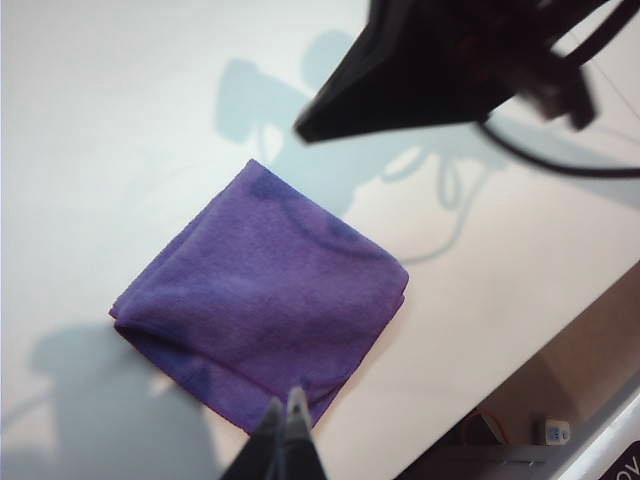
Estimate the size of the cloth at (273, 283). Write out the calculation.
True size ≈ 15.3 cm
Endpoints: (192, 393), (327, 213)
Size in pixels = √((327 - 192)² + (393 - 213)²) = 225 px
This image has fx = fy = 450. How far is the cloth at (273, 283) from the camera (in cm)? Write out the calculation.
Distance from the camera = focal length · true size / size in pixels = 450 · 15.3 / 225 = 30.6 cm
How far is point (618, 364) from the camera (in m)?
1.295
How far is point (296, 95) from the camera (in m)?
0.385
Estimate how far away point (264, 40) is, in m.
0.394
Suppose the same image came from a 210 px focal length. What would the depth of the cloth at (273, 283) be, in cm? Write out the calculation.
Distance from the camera = focal length · true size / size in pixels = 210 · 15.3 / 225 = 14.3 cm
